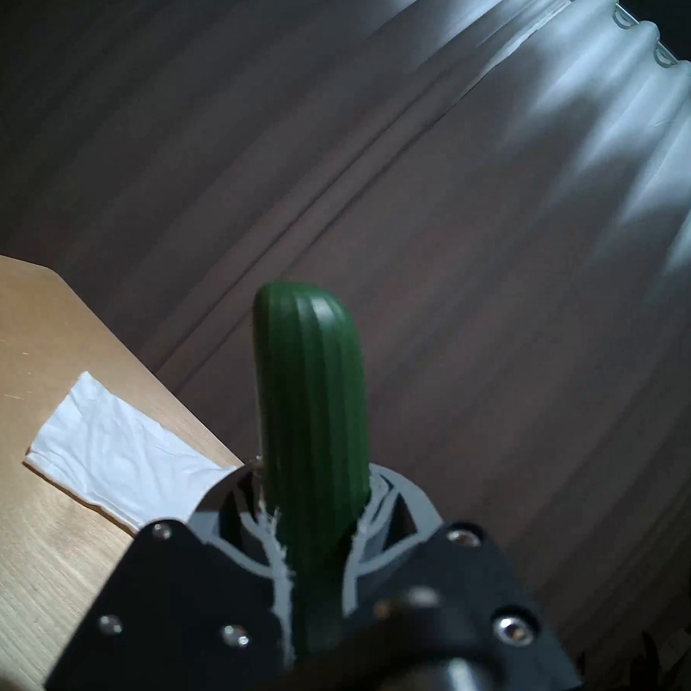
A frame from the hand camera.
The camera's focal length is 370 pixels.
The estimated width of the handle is 3 cm.
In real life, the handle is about 7 cm long.
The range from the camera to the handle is 9 cm.
